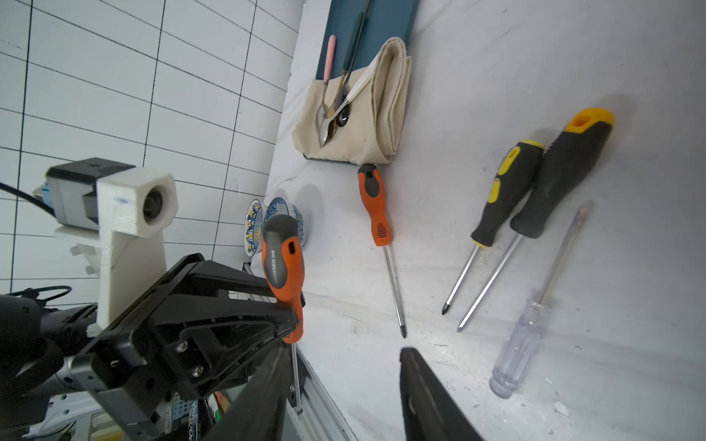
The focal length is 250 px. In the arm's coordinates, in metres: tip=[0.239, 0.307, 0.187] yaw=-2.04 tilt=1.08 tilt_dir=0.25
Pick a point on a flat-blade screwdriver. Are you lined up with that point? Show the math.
Flat-blade screwdriver: at (371, 187)
Where the gripper would land if it went straight down: (509, 326)
Offset right in the image ≈ -0.126 m
Offset up in the image ≈ 0.144 m
Image right, in the arm's axes = (cos(yaw), sin(yaw)) = (cos(-2.04), sin(-2.04)) = (-0.452, -0.892)
Image up, in the arm's axes = (-sin(yaw), cos(yaw)) = (0.892, -0.452)
Move = offset right × image right + offset up × image up = -0.126 × (-0.452, -0.892) + 0.144 × (0.892, -0.452) = (0.185, 0.047) m
Target = tip + move = (0.239, 0.307) + (0.185, 0.047) = (0.424, 0.354) m
Distance to move = √(0.185² + 0.047²) = 0.191 m
Lined up (within 0.02 m)? 0.191 ≥ 0.02, so no
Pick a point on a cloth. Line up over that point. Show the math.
Cloth: at (366, 141)
Where the gripper would land if it went straight down: (509, 326)
Offset right in the image ≈ -0.125 m
Offset up in the image ≈ 0.201 m
Image right, in the arm's axes = (cos(yaw), sin(yaw)) = (cos(-2.04), sin(-2.04)) = (-0.452, -0.892)
Image up, in the arm's axes = (-sin(yaw), cos(yaw)) = (0.892, -0.452)
Move = offset right × image right + offset up × image up = -0.125 × (-0.452, -0.892) + 0.201 × (0.892, -0.452) = (0.236, 0.021) m
Target = tip + move = (0.239, 0.307) + (0.236, 0.021) = (0.475, 0.328) m
Distance to move = √(0.236² + 0.021²) = 0.237 m
Lined up to begin with (within 0.02 m)? 0.237 ≥ 0.02, so no
